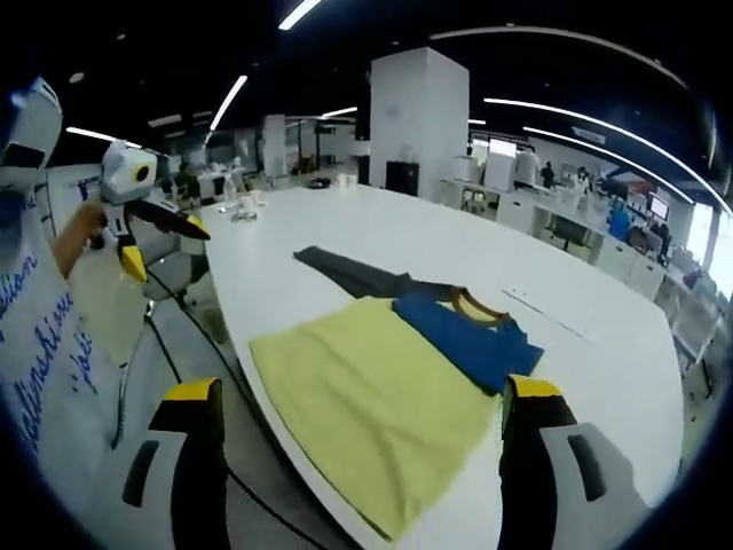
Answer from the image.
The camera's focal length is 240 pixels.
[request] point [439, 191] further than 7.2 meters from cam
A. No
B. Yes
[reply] A
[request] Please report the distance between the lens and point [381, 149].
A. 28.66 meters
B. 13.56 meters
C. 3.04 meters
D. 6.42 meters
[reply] C
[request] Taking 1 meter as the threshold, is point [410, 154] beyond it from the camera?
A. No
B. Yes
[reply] B
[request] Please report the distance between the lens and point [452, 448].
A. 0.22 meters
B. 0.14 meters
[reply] A
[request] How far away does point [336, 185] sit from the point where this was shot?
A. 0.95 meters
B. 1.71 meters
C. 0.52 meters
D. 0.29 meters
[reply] B
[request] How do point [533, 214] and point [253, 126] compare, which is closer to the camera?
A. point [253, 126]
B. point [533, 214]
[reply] B
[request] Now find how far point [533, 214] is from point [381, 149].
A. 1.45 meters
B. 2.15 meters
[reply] B
